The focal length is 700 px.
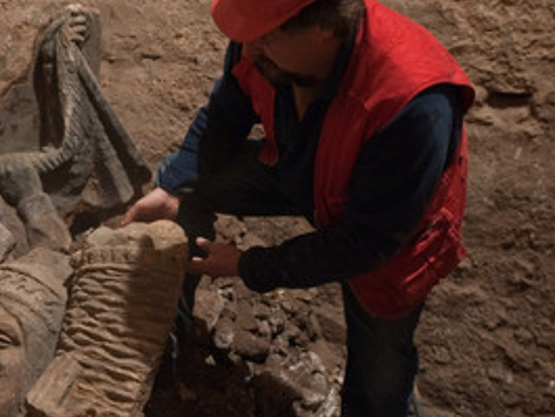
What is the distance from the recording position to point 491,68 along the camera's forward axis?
3568mm

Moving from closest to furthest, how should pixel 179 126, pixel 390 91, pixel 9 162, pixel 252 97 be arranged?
pixel 390 91 < pixel 252 97 < pixel 9 162 < pixel 179 126

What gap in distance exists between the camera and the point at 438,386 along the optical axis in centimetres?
345

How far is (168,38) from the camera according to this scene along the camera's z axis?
4075mm

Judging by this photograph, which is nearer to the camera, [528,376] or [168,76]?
[528,376]

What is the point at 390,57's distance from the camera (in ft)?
6.90

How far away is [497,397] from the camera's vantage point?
3.37 m

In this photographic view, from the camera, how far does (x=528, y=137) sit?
3.46m

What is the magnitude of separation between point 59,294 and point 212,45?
194cm

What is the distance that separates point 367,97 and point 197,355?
60.8 inches

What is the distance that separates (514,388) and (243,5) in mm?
2193

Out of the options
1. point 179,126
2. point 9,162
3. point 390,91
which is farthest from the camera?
point 179,126

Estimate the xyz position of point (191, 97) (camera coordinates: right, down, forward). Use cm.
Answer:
(-50, -64, 397)

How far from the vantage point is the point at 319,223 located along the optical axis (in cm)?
247

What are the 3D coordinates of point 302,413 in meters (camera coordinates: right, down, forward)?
(0.08, 0.90, 3.18)

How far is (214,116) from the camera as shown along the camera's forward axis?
2713mm

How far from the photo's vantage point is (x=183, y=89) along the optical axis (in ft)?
13.1

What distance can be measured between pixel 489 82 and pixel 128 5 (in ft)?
6.70

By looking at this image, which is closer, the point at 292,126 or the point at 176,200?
the point at 292,126

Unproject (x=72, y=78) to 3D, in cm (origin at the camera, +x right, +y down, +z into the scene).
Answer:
(-106, -68, 347)

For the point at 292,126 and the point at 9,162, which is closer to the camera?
the point at 292,126

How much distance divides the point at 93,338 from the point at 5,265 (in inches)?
22.5

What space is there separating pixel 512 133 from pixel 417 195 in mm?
1523
